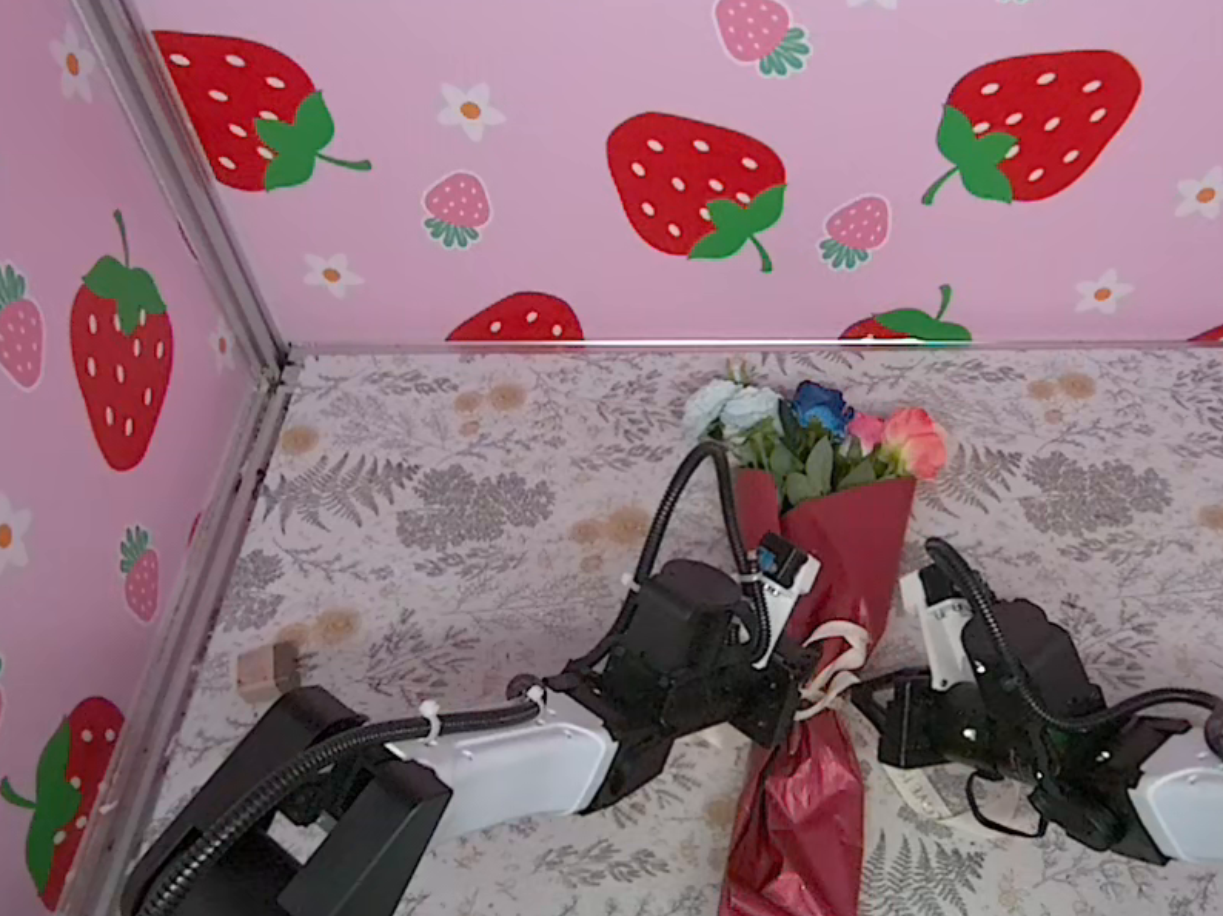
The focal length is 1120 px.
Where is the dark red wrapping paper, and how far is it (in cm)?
(795, 893), 82.7 cm
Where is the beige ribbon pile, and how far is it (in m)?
(838, 682), 0.904 m
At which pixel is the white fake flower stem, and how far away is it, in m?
(737, 408), 1.105 m
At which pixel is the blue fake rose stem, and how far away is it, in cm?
(815, 404), 110.1 cm
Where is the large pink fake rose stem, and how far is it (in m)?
(924, 439), 1.107 m
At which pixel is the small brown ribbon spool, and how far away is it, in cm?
(264, 673), 96.2 cm
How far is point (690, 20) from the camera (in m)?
0.991
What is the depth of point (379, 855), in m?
0.466
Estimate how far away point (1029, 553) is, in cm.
107.9
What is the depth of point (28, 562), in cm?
86.1
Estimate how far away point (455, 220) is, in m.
1.154
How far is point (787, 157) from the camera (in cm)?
110.7
